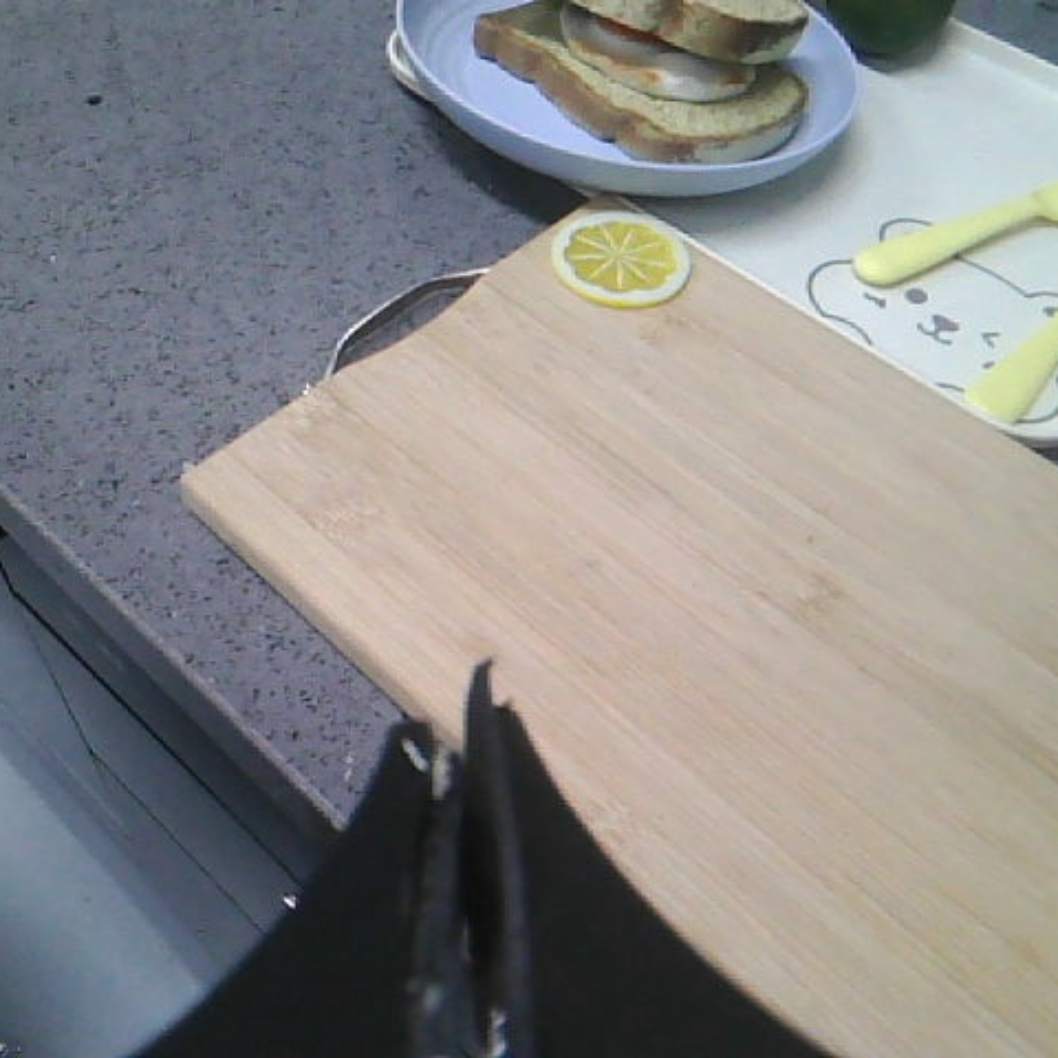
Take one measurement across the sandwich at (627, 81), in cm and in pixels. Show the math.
Actual size ≈ 13.0 cm
Endpoints: (527, 81), (801, 81)
Size in pixels = 801 - 527 = 274 px
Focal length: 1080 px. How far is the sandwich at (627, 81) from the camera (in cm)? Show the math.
Distance from the camera = focal length · actual size / size in pixels = 1080 · 13.0 / 274 = 51.2 cm
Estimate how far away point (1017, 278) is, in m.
0.488
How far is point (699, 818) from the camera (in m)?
0.315
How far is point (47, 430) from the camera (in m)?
0.408
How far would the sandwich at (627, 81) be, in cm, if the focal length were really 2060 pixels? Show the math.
Distance from the camera = focal length · actual size / size in pixels = 2060 · 13.0 / 274 = 97.7 cm
